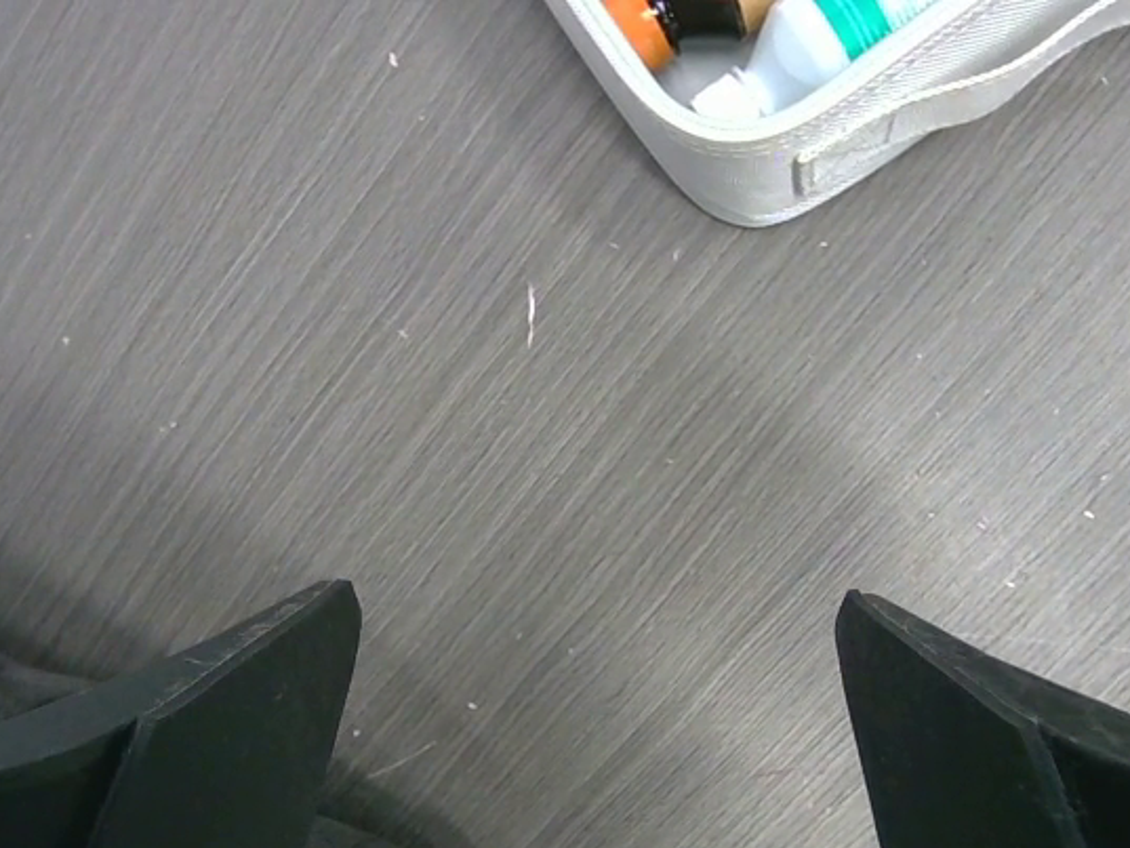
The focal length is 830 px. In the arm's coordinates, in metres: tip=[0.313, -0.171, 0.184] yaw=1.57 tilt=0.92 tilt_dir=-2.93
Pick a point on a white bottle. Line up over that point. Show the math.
White bottle: pixel (809, 41)
Where the gripper would land: (716, 560)
Offset right in the image: about 0.036 m
Offset up in the image: about 0.161 m
Image right, in the arm's axes = (cos(yaw), sin(yaw)) = (cos(1.57), sin(1.57)) = (0.001, 1.000)
Image up, in the arm's axes = (-sin(yaw), cos(yaw)) = (-1.000, 0.001)
Move = offset right * image right + offset up * image up = 0.036 * (0.001, 1.000) + 0.161 * (-1.000, 0.001) = (-0.161, 0.036) m
New position = tip + move = (0.313, -0.171) + (-0.161, 0.036) = (0.152, -0.135) m
Length of the move = sqrt((-0.161)^2 + 0.036^2) = 0.165 m
Lined up before moving (within 0.02 m)? 0.165 >= 0.02, so no
